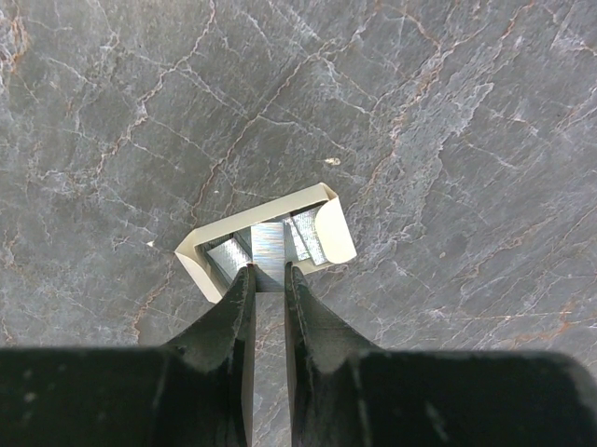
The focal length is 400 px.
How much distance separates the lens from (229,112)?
135 mm

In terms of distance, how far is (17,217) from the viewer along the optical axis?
145mm

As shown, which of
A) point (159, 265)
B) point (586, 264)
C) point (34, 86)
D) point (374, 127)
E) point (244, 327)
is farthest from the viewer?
point (586, 264)

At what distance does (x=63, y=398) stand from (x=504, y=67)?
6.13 inches

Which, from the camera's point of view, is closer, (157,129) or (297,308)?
(297,308)

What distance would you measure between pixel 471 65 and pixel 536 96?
3.0 centimetres

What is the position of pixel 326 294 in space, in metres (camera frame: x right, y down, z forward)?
(0.013, 0.034, 0.192)

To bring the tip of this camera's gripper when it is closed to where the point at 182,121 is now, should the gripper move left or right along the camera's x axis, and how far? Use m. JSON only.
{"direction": "left", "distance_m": 0.029}

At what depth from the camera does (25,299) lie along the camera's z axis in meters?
0.17

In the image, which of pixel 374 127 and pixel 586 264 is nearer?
pixel 374 127

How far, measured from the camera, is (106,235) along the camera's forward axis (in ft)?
0.51

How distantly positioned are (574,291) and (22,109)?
0.854ft

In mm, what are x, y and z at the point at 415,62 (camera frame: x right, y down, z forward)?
(38, -53, 135)

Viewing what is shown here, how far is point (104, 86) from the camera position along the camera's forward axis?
12.4 centimetres

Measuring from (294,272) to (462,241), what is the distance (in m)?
0.09

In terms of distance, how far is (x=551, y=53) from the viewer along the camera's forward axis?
0.14 m

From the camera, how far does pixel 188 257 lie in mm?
148

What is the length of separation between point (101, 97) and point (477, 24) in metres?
0.12

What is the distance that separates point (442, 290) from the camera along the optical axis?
7.95 inches

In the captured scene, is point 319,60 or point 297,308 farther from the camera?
point 319,60

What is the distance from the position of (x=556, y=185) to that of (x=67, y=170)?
193mm

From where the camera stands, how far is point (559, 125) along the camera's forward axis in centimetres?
15.7

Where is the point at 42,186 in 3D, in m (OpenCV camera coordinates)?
(-0.093, -0.013, 0.140)

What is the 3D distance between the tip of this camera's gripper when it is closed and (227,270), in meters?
0.02

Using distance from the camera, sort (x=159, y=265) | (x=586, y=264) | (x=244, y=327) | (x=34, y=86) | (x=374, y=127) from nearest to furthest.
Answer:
(x=244, y=327) < (x=34, y=86) < (x=374, y=127) < (x=159, y=265) < (x=586, y=264)

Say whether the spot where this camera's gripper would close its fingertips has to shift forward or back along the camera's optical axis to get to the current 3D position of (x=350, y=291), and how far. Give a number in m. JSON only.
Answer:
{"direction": "forward", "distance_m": 0.045}

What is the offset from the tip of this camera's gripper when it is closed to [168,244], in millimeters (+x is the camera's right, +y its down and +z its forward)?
(-43, -9, 13)
